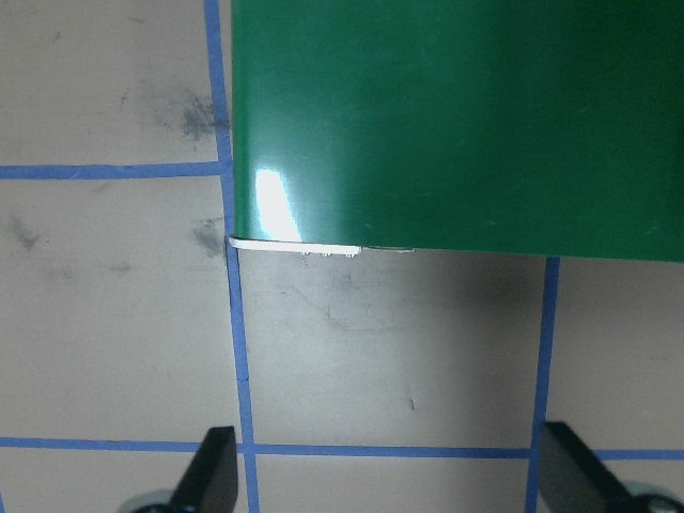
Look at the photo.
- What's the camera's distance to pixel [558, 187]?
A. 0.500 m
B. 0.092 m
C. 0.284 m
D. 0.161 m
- C
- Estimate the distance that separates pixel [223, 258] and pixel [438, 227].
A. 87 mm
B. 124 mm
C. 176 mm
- C
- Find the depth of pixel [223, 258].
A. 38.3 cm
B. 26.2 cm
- A
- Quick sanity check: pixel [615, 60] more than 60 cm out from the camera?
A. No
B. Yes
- A
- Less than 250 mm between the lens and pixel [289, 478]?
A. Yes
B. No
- B
